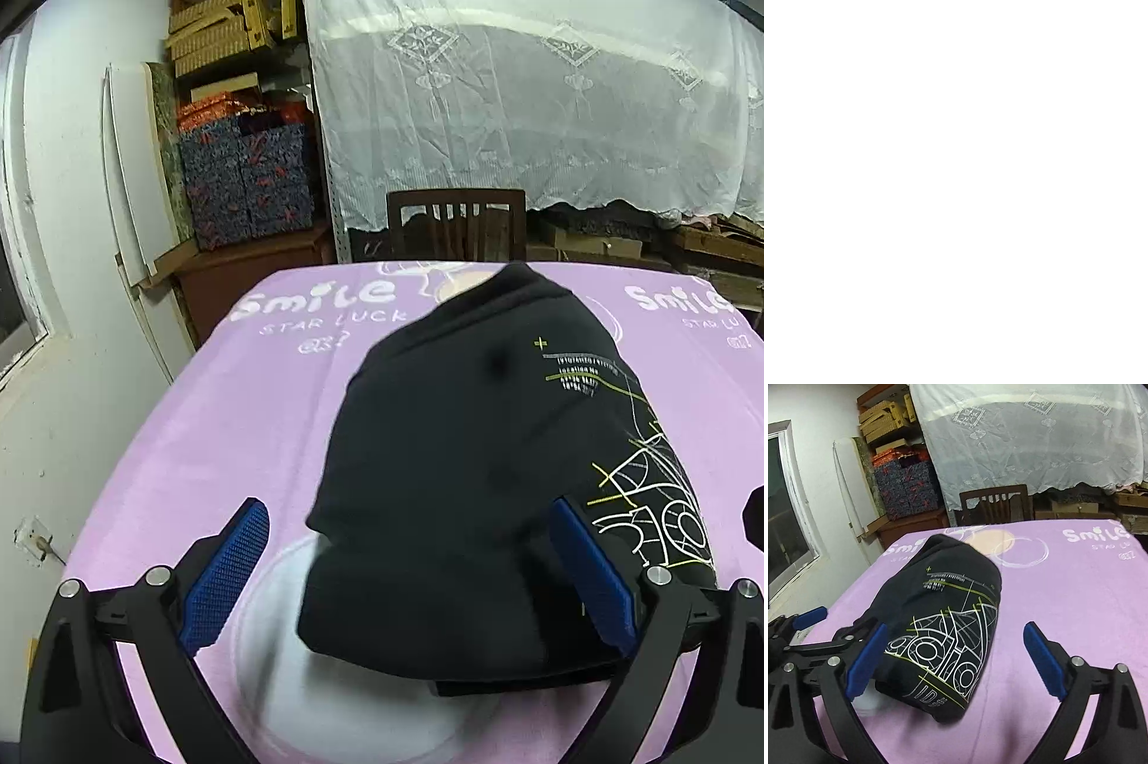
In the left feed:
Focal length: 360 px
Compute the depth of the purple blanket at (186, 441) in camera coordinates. 29.4 centimetres
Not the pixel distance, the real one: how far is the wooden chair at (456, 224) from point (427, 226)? 8.0 centimetres
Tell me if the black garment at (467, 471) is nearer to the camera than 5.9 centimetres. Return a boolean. False
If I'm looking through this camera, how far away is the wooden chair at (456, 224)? 86.4 centimetres
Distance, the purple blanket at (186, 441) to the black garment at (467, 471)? 26.5 centimetres
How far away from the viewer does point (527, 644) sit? 8.2 centimetres
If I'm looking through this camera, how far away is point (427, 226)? 90.2 centimetres
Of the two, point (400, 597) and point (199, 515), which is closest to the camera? Point (400, 597)
